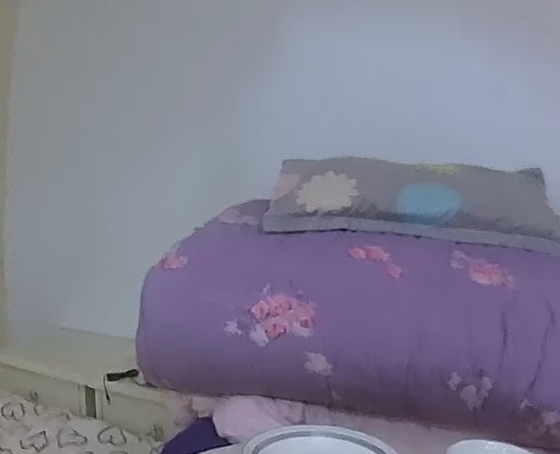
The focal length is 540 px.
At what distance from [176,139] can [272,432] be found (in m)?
0.911

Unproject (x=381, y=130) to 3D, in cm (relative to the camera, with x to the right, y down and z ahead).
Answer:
(21.4, -20.9, 117.1)

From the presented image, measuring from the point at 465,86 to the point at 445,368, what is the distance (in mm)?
629

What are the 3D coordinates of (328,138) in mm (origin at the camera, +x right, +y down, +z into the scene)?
(107, -195, 1211)

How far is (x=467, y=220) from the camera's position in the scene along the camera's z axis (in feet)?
3.075

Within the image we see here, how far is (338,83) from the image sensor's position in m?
1.194

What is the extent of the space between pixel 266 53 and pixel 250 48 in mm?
41

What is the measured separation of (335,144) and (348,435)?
75.4 cm

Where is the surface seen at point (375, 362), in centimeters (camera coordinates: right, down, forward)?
(13.5, 18.6, 76.0)

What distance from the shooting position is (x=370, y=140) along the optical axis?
1.181 m

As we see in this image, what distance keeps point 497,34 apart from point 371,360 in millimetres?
753

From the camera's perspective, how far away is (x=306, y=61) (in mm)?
1215

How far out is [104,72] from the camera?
1.378 meters

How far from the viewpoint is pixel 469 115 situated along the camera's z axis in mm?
1108

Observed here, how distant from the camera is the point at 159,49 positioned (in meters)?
1.326

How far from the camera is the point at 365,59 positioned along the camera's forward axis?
1.170 meters

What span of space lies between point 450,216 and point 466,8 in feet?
1.594

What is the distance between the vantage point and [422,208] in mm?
957
